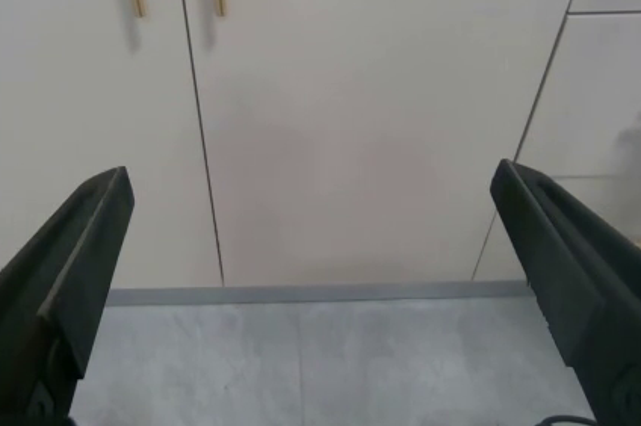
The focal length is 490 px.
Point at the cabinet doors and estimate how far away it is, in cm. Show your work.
Position in the image: (371, 104)
Edges: (201, 104), (529, 104)
Size in pixels = 529 − 201 = 328 px
Physical size ≈ 38.4 cm
Depth = focal length × physical size ÷ size in pixels = 490 × 38.4 ÷ 328 = 57.4 cm
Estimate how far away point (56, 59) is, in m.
0.523
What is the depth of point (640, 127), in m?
0.600
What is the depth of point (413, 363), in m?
0.778
